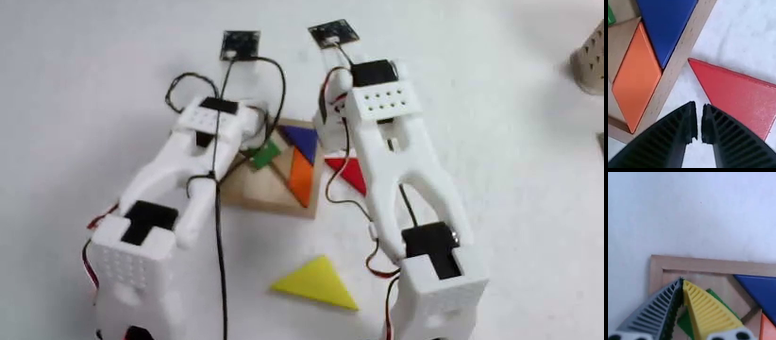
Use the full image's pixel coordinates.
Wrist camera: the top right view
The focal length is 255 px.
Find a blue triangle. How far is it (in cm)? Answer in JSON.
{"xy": [659, 1], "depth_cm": 15.2}
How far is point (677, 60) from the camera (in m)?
0.163
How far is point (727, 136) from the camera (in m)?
0.109
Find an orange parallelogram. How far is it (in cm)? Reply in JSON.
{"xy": [637, 78], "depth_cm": 16.4}
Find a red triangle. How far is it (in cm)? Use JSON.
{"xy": [745, 96], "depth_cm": 17.3}
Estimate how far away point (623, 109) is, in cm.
17.1
